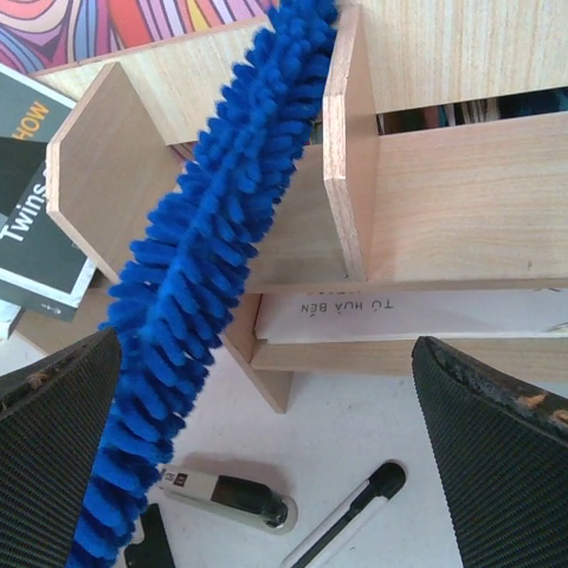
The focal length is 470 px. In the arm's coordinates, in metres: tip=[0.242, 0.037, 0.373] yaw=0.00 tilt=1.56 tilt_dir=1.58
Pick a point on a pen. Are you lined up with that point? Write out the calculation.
Pen: pixel (328, 539)
Spot straight below the gripper: (394, 552)
Error right in the image ≈ -0.058 m
Error up in the image ≈ 0.012 m
Image right, in the arm's axes = (cos(yaw), sin(yaw)) = (cos(0.00), sin(0.00)) = (1.000, 0.000)
Image up, in the arm's axes = (-sin(yaw), cos(yaw)) = (0.000, 1.000)
Move = error right × image right + error up × image up = -0.058 × (1.000, 0.000) + 0.012 × (0.000, 1.000) = (-0.058, 0.012) m
Target = tip + move = (0.242, 0.037) + (-0.058, 0.012) = (0.184, 0.049) m
Distance to move = √((-0.058)² + 0.012²) = 0.059 m
Lined up (within 0.02 m)? 0.059 ≥ 0.02, so no
